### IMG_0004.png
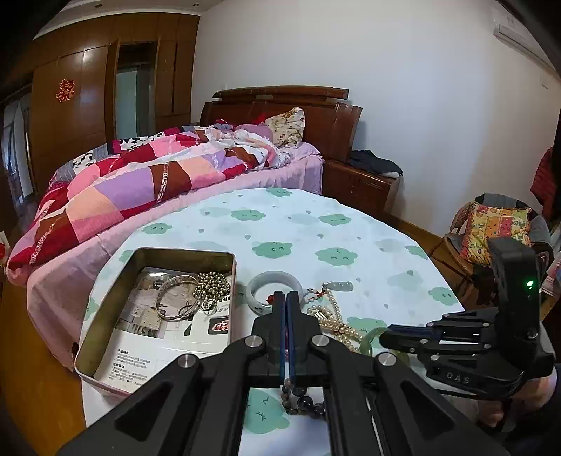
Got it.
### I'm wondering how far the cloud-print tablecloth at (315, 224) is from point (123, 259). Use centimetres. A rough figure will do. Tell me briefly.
Roughly 37 cm.

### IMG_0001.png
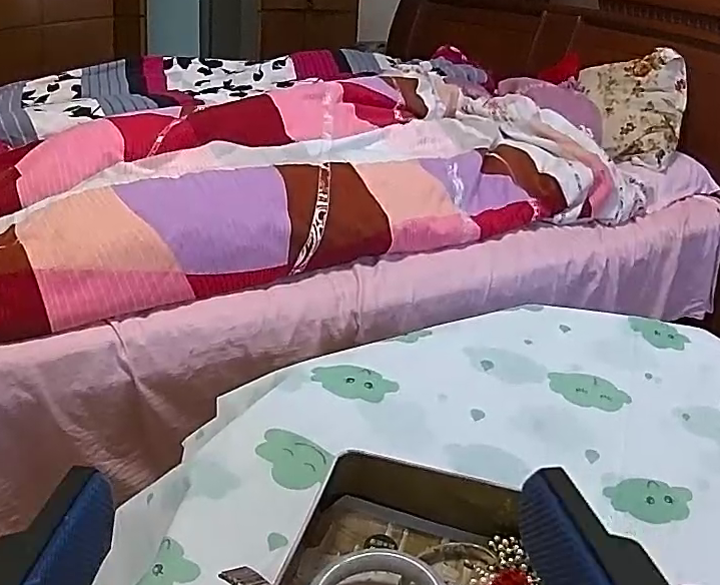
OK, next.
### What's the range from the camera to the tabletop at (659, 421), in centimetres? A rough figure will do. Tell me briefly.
Looks like 44 cm.

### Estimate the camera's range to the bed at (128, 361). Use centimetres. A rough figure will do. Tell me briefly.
About 77 cm.

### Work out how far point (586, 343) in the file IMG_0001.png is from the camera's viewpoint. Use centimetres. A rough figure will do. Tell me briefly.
Roughly 53 cm.

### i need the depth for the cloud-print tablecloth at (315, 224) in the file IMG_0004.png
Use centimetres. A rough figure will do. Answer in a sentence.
It's about 43 cm away.

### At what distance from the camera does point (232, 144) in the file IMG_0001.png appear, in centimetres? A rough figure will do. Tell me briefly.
Approximately 112 cm.

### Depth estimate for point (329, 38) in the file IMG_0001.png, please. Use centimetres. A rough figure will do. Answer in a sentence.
I'd say 346 cm.

